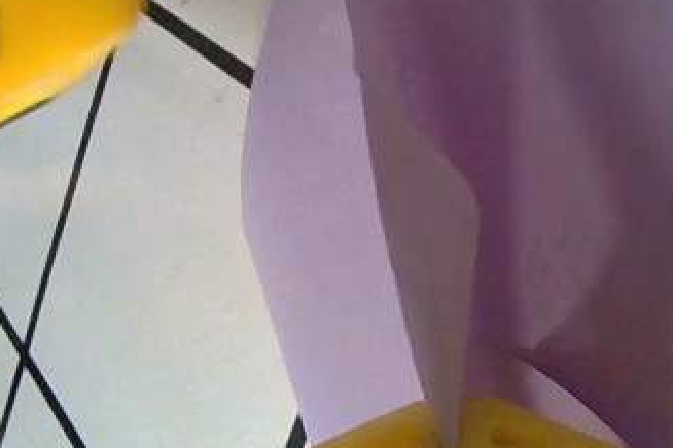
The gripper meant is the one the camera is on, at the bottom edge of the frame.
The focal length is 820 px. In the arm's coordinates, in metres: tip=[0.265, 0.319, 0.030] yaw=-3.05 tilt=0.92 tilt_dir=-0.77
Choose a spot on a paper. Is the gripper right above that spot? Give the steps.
Paper: at (579, 54)
Going straight down, the gripper lands at: (538, 424)
Offset right in the image ≈ 0.009 m
Offset up in the image ≈ 0.048 m
Image right, in the arm's axes = (cos(yaw), sin(yaw)) = (cos(-3.05), sin(-3.05)) = (-0.996, -0.091)
Image up, in the arm's axes = (-sin(yaw), cos(yaw)) = (0.091, -0.996)
Move = offset right × image right + offset up × image up = 0.009 × (-0.996, -0.091) + 0.048 × (0.091, -0.996) = (-0.005, -0.049) m
New position = tip + move = (0.265, 0.319) + (-0.005, -0.049) = (0.260, 0.270) m
Length of the move = √((-0.005)² + (-0.049)²) = 0.049 m
Lined up (within 0.02 m)? 0.049 ≥ 0.02, so no
